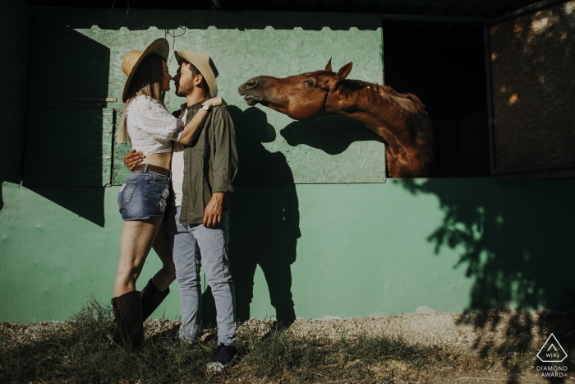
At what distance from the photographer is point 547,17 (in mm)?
3768

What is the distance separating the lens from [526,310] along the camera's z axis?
3850 mm

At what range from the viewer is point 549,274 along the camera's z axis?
3891 mm

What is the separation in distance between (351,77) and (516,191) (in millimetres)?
1895

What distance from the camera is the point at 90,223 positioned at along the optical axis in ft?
12.2

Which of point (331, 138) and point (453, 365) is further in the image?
point (331, 138)

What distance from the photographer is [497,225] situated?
3.90 m

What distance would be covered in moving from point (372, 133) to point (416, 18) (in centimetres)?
132

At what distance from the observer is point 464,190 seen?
3.92 meters

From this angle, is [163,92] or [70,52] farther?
[70,52]

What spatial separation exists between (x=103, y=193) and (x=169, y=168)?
1.23 metres

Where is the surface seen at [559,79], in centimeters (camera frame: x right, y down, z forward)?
(238, -98, 367)

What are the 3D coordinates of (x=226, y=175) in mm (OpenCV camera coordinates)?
(-401, -108, 2748)

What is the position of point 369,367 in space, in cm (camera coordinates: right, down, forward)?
(53, 115, 274)

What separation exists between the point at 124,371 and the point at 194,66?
2.09 meters

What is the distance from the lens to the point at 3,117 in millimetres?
3482

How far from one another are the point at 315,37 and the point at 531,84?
6.67 ft

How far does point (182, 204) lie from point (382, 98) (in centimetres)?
209

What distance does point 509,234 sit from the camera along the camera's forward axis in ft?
12.8

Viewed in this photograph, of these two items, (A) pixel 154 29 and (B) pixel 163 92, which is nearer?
(B) pixel 163 92

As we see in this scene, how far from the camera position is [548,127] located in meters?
3.70
